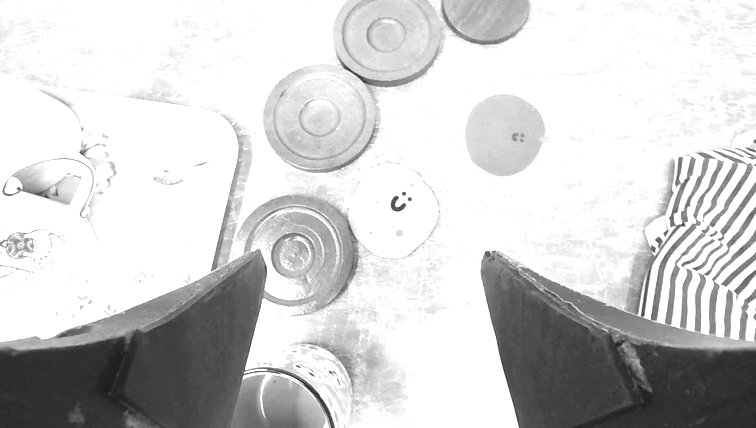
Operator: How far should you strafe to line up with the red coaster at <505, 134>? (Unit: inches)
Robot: right: 5.0 inches
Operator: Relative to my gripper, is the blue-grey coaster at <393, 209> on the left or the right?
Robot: right
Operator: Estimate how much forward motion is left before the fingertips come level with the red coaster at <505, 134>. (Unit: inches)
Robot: 8.6 inches
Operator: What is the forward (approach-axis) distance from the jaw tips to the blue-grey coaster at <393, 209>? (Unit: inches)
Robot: 5.9 inches
